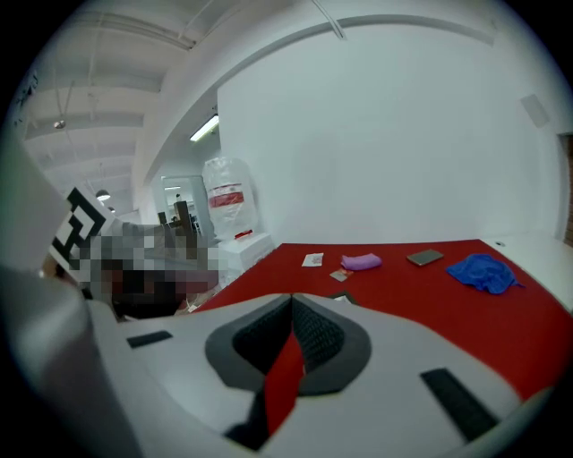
Query: Quick one: point column 383, row 192 or point column 184, row 173, which is farther out from the camera?
Result: Point column 184, row 173
Query: Roughly how far is point column 303, row 173 from point column 246, row 173 in the actual scene? Round it.
Result: Approximately 0.33 m
Query: Distance from point column 413, row 192 to point column 184, row 173? Round it.
Result: Approximately 5.20 m
Query: What distance is point column 395, row 293 from the camera at? Round it.
Result: Approximately 0.31 m
Query: Guess how far point column 246, row 173 is from the lens. Round it.
Result: Approximately 0.73 m
Query: Point column 303, row 173 closer than 0.39 m to the lens?
Result: No
Query: So how far away from us is point column 239, row 284 in this picture? Round it.
Result: Approximately 0.51 m
